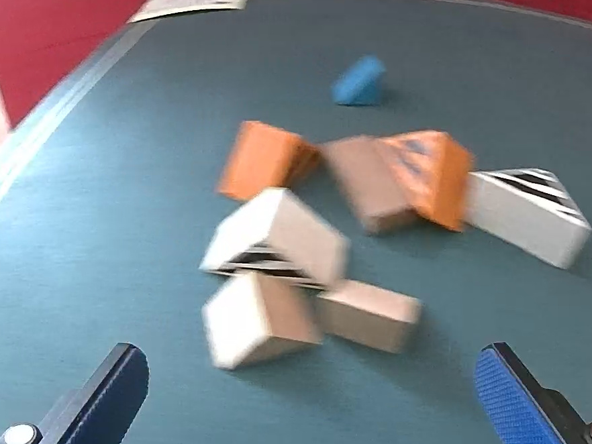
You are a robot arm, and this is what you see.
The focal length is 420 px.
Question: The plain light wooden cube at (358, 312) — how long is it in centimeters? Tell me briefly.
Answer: Approximately 3.5 cm.

